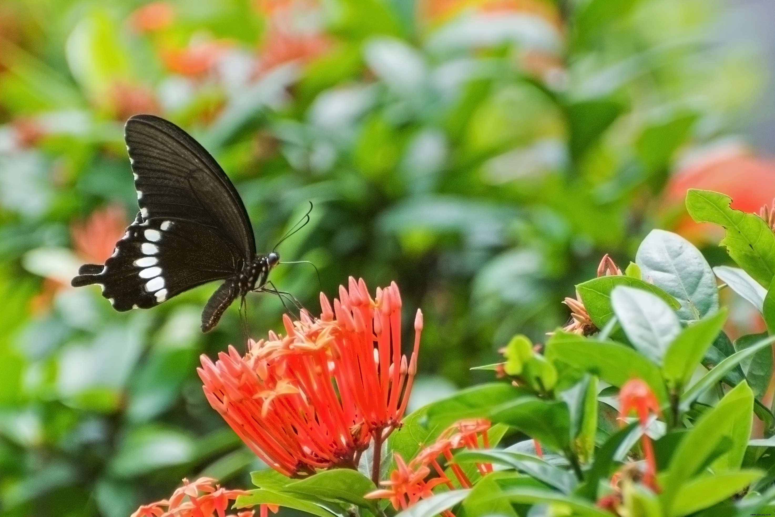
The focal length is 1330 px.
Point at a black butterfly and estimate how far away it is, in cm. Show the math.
Position in the image: (179, 228)
Opposite edges: (159, 118), (202, 330)
Size in the image = sqrt((202 - 159)^2 + (330 - 118)^2) = 216 px
Real size: about 5.4 cm
Distance = focal length * real size / size in the image = 1330 * 5.4 / 216 = 33.3 cm
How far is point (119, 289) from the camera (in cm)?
32.7
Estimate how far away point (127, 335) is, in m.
0.394
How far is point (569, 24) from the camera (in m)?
0.433
